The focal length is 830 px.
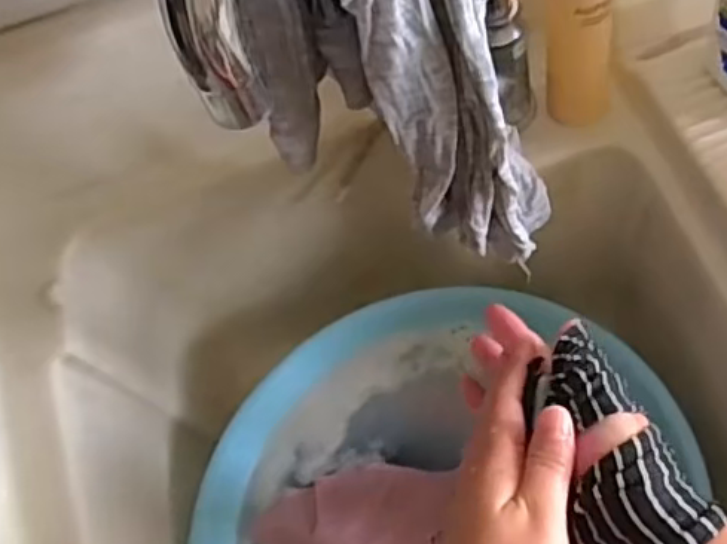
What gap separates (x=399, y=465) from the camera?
0.587 m

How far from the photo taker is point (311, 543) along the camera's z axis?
0.561 m

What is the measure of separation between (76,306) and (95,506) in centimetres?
13.3

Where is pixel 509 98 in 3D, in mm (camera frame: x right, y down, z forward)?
(98, -113, 544)

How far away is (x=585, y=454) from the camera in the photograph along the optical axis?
348 millimetres

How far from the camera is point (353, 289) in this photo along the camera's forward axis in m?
0.717

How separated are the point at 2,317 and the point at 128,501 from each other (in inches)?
5.54

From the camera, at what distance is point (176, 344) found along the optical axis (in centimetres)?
67.6

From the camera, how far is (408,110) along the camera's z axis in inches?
14.38

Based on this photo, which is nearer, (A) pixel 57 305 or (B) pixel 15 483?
(B) pixel 15 483

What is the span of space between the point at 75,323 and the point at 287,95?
27.6cm

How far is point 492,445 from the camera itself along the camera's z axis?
0.362 meters

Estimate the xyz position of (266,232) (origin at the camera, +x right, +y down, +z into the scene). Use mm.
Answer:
(-69, -29, 663)

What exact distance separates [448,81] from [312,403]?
0.336 m

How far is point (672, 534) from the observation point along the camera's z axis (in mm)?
327

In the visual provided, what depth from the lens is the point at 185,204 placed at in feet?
2.060

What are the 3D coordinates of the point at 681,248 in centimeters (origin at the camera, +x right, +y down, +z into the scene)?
(21.2, -1.5, 52.8)

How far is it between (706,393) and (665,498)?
0.253 meters

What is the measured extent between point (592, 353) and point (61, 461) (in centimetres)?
33.0
